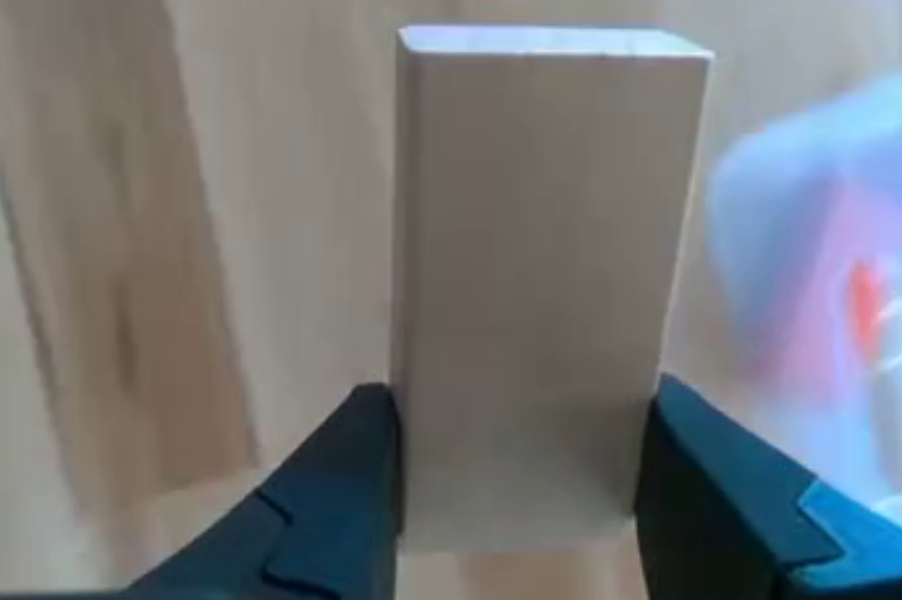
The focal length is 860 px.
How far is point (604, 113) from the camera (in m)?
0.099
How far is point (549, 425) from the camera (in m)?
0.113
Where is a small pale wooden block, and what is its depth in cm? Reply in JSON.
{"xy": [546, 111], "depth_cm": 9.8}
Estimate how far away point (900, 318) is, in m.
0.273
